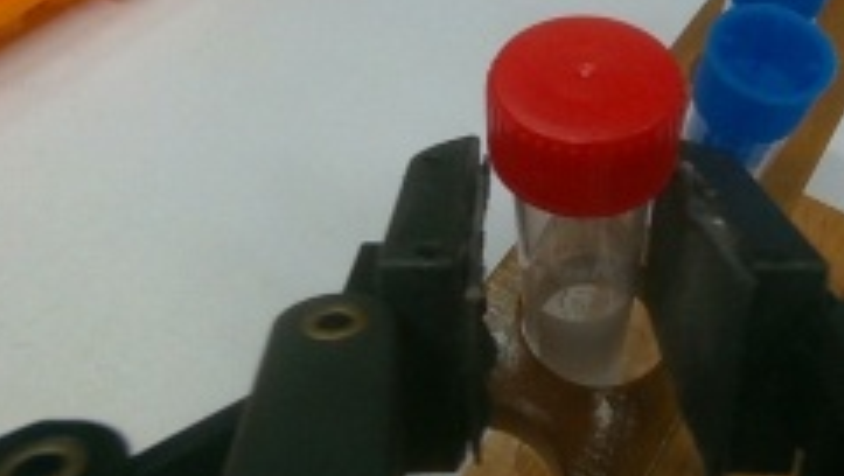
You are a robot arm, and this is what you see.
> For an observer opposite the camera and looking at it, does the red cap at (583, 75) appear to the right of the blue cap at (765, 75)?
(A) no
(B) yes
B
> If a vertical line is drawn on the image halfway between the red cap at (583, 75) and the blue cap at (765, 75), is the blue cap at (765, 75) to its right or left?
(A) right
(B) left
A
